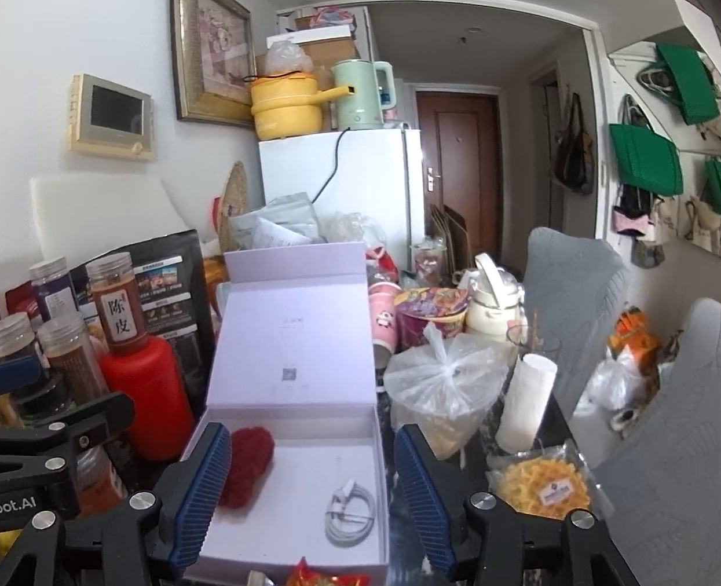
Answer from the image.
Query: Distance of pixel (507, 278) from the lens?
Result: About 21.8 inches.
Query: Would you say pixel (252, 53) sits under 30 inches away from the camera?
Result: No.
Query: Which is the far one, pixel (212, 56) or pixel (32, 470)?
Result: Pixel (212, 56).
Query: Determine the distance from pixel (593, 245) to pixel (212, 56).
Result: About 43.0 inches.
